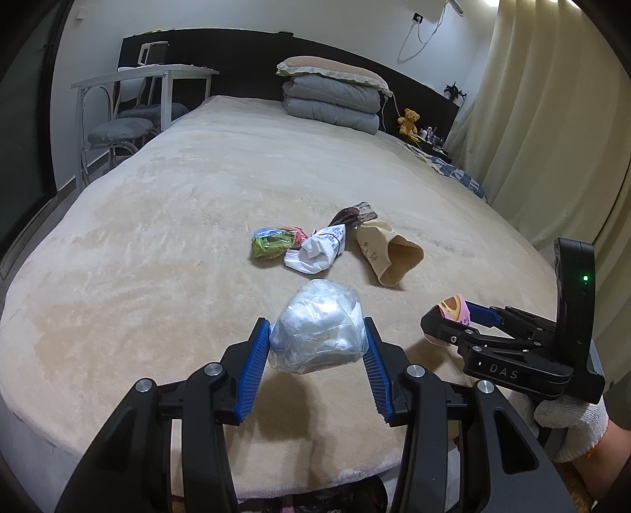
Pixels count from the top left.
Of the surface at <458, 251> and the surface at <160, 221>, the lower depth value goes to the surface at <160, 221>.
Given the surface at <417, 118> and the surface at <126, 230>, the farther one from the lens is the surface at <417, 118>.
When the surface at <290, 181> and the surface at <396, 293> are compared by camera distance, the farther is the surface at <290, 181>.
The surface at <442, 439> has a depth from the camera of 44 millimeters.
